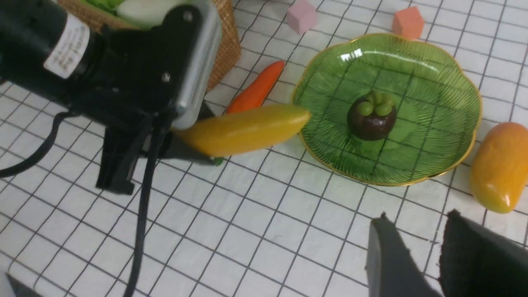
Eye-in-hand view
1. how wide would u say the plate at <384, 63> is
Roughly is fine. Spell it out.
twenty-four centimetres
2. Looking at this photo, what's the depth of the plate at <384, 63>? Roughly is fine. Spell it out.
fifty-eight centimetres
